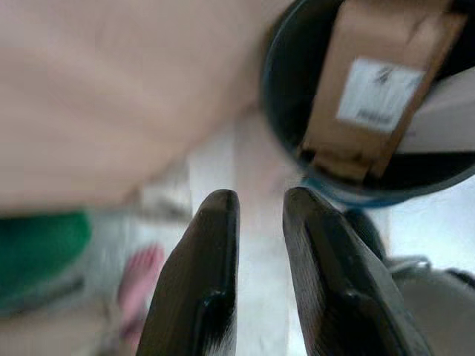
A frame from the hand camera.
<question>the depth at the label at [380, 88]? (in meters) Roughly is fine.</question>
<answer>0.39 meters.</answer>
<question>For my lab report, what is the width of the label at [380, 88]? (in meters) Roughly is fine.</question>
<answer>0.08 meters.</answer>
